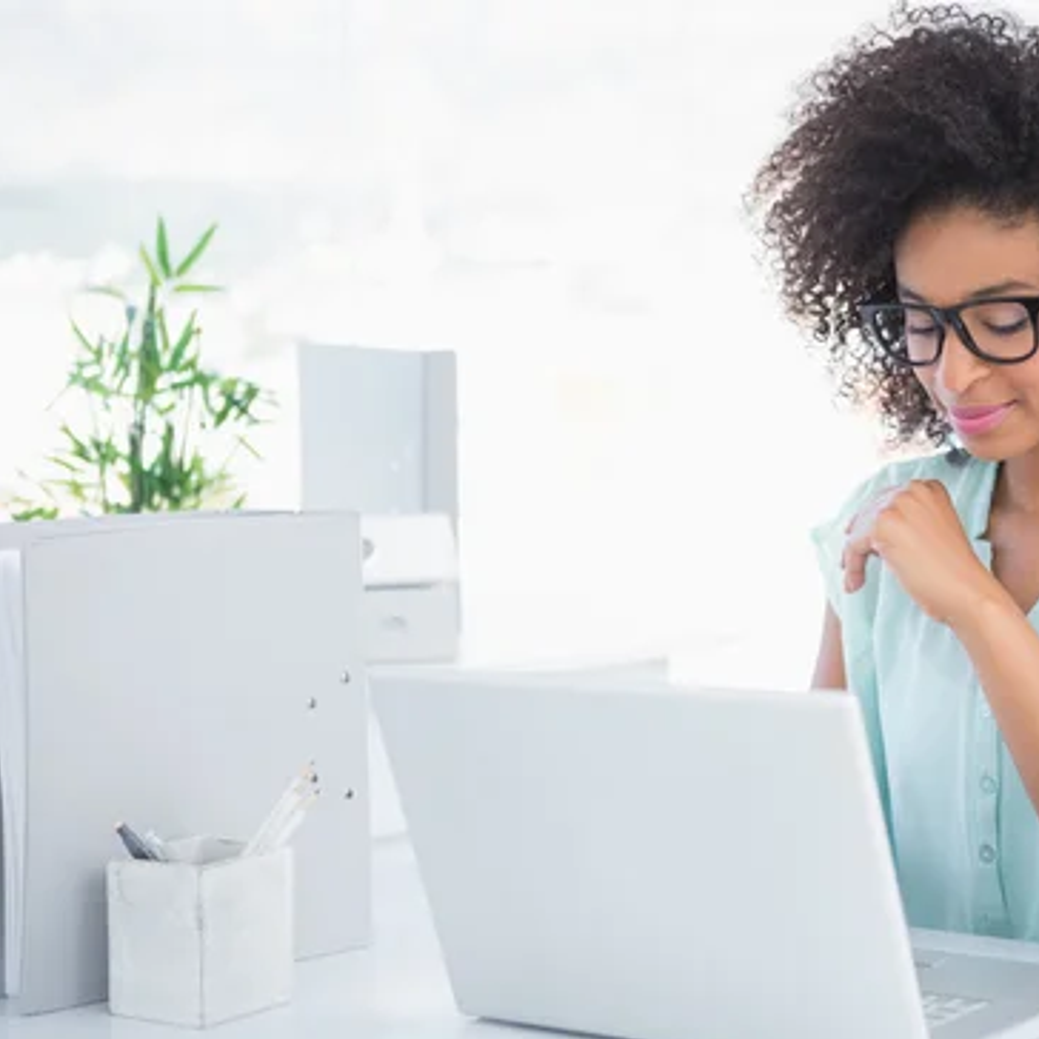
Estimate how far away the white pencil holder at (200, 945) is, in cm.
260.7
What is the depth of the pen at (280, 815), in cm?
266.3
